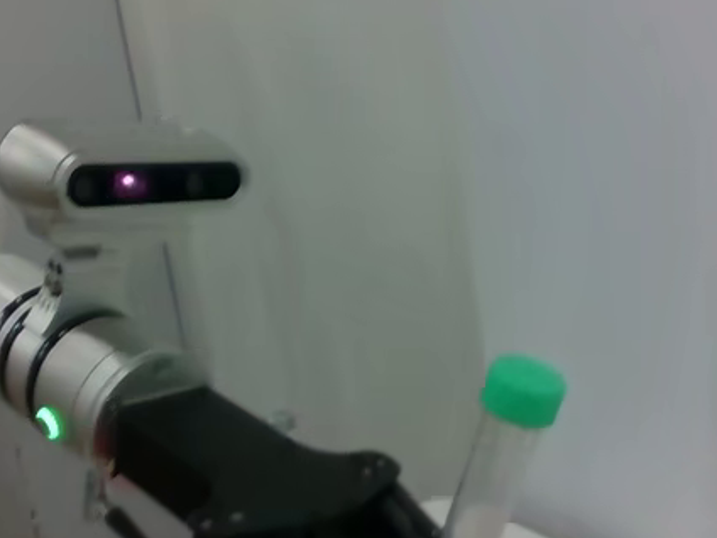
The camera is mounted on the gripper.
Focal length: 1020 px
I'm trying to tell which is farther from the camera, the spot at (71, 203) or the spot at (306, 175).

the spot at (306, 175)

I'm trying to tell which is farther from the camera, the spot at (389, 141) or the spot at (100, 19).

the spot at (100, 19)

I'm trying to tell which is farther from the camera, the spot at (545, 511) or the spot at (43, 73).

the spot at (43, 73)

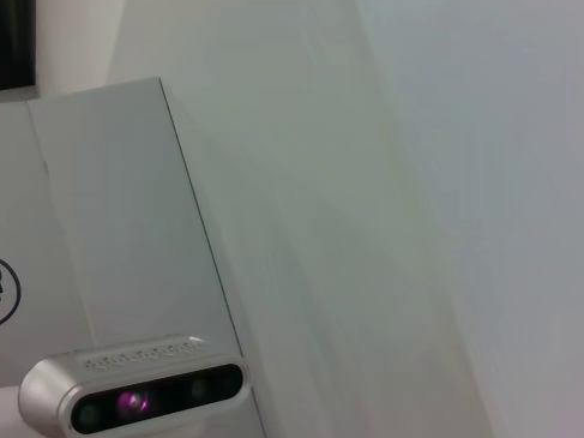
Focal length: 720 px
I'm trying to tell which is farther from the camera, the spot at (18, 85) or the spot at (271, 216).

the spot at (18, 85)

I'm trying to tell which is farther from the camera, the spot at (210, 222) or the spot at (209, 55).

the spot at (210, 222)

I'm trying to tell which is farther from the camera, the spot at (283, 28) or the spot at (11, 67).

the spot at (11, 67)

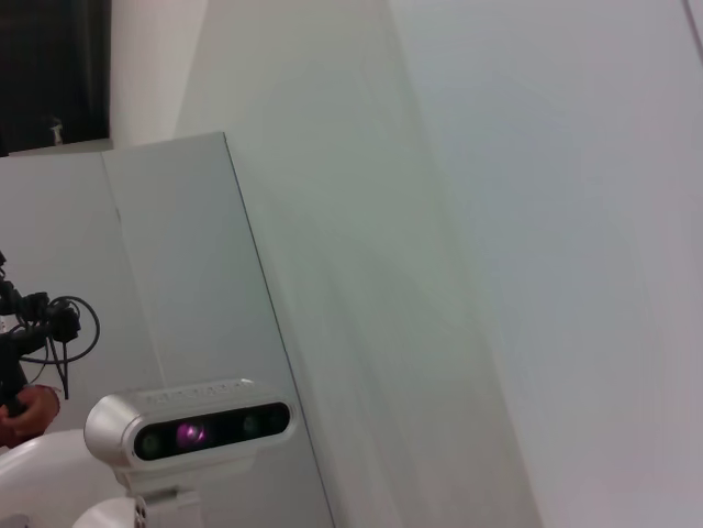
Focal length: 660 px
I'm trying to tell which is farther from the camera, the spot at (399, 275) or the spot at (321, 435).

the spot at (321, 435)

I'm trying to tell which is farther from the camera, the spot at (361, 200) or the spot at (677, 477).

the spot at (361, 200)

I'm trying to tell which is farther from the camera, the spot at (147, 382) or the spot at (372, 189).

the spot at (147, 382)

